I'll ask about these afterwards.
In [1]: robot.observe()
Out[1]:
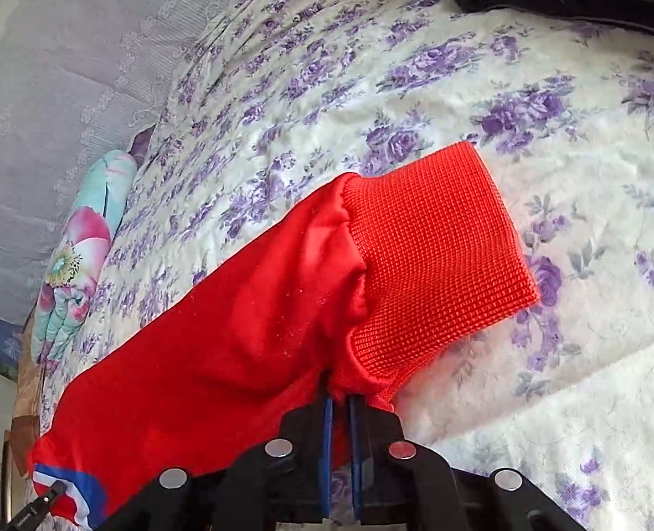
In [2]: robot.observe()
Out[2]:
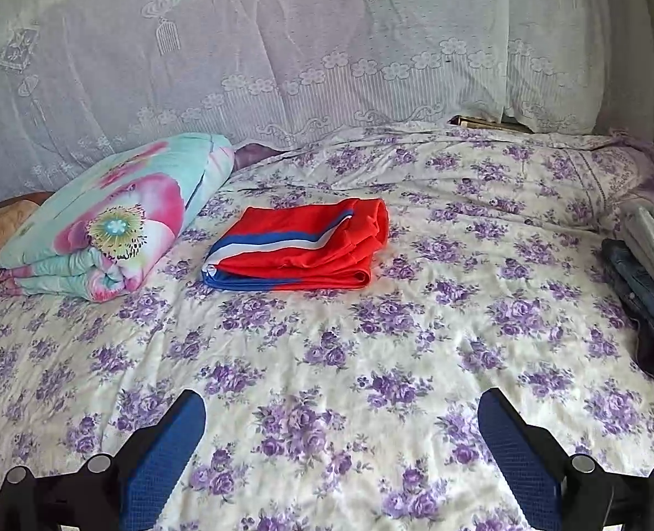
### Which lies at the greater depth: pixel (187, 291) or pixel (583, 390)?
pixel (187, 291)

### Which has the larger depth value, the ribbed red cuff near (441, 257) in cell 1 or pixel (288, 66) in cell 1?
pixel (288, 66) in cell 1

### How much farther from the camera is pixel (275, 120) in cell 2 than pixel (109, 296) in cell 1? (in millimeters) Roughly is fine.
217 mm

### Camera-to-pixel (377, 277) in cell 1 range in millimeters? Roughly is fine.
~107 mm

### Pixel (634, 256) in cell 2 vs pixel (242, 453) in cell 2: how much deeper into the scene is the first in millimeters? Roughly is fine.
~96 mm

